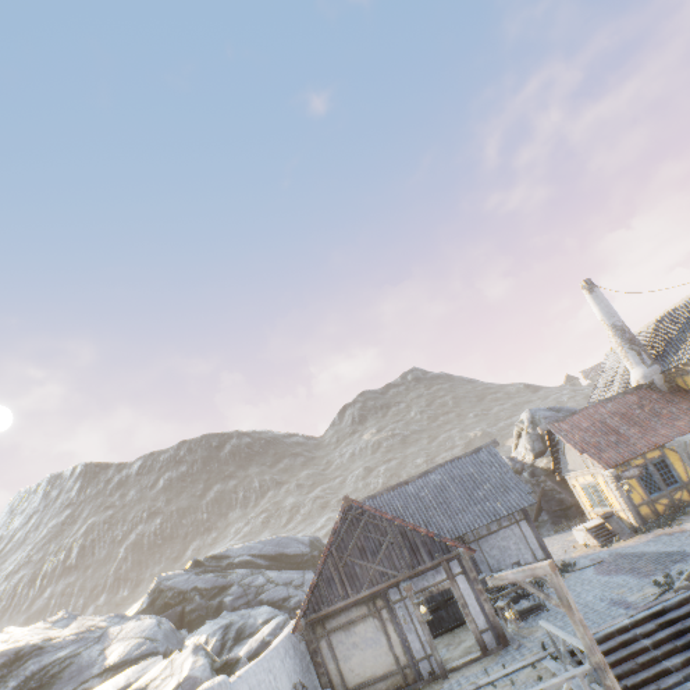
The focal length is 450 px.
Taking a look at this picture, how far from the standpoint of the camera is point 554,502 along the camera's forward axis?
27.7m

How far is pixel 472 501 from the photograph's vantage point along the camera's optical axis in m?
19.6

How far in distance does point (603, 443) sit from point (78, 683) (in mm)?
25877

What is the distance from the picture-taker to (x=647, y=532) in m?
18.8

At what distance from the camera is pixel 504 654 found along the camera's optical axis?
1264 centimetres

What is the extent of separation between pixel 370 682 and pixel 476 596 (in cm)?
422

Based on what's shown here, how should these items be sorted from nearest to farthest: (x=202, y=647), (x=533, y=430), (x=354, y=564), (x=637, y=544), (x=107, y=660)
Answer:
(x=354, y=564)
(x=202, y=647)
(x=637, y=544)
(x=107, y=660)
(x=533, y=430)

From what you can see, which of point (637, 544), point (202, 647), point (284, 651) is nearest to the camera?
point (284, 651)

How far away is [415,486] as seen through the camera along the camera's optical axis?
21.2 m

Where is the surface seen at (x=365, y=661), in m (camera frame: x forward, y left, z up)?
(13.06, -0.62, -9.97)

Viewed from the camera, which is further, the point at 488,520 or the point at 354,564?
the point at 488,520

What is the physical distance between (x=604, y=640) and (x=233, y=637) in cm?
1751

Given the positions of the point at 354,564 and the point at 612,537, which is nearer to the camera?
the point at 354,564

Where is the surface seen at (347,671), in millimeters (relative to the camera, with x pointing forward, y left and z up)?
(12982, -55, -10246)

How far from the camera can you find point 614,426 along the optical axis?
21775 millimetres

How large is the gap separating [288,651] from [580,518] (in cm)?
2095

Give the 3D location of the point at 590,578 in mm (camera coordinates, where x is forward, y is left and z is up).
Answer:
(16093, -9123, -8786)

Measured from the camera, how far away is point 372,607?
44.7 feet

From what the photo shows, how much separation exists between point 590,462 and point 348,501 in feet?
44.5

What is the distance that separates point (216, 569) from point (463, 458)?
2083 cm

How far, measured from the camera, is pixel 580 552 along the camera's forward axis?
19.8 meters

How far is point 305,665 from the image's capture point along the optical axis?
13025 millimetres

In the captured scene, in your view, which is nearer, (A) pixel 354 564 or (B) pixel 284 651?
(B) pixel 284 651
